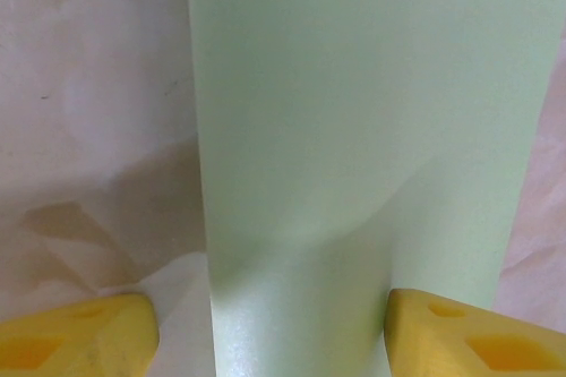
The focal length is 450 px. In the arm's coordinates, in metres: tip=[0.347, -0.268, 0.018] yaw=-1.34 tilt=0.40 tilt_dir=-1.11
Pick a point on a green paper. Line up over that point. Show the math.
Green paper: pixel (376, 11)
Where the gripper would land: (263, 309)
Gap right in the image: about 0.019 m
Gap up in the image: about 0.060 m
Image right, in the arm's axes = (cos(yaw), sin(yaw)) = (cos(-1.34), sin(-1.34)) = (0.229, -0.973)
Image up, in the arm's axes = (-sin(yaw), cos(yaw)) = (0.973, 0.229)
Move = gap right * image right + gap up * image up = 0.019 * (0.229, -0.973) + 0.060 * (0.973, 0.229) = (0.063, -0.005) m
Target = tip + move = (0.347, -0.268) + (0.063, -0.005) = (0.410, -0.273) m
Length of the move = sqrt(0.063^2 + (-0.005)^2) = 0.063 m
Lined up before the move (within 0.02 m)? 0.063 >= 0.02, so no
